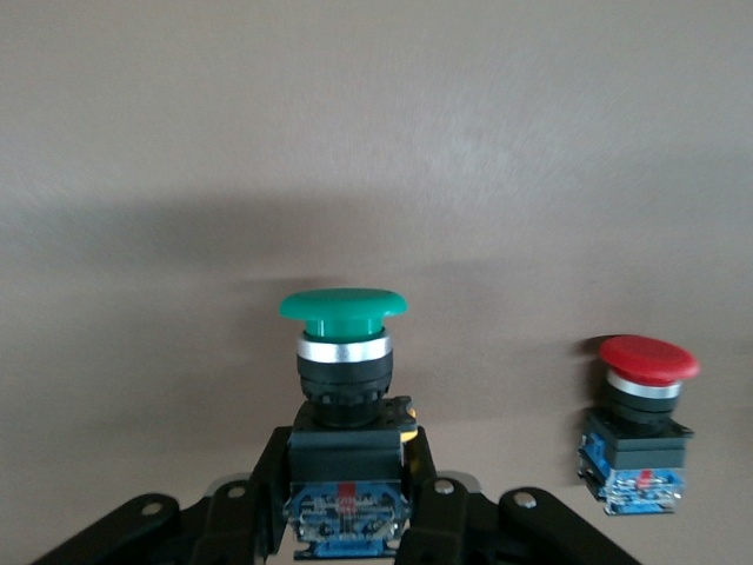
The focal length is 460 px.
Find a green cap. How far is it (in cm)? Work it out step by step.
Location: (342, 306)
Opposite edges: (280, 314), (401, 314)
Size in the image = 401 − 280 = 121 px
Real size ≈ 3.7 cm
Distance from the camera = focal length × real size ÷ size in the image = 460 × 3.7 ÷ 121 = 14.1 cm
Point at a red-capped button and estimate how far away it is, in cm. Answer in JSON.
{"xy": [640, 412], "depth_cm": 19.7}
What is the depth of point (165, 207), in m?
0.192
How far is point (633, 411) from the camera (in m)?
0.199
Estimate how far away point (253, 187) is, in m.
0.193
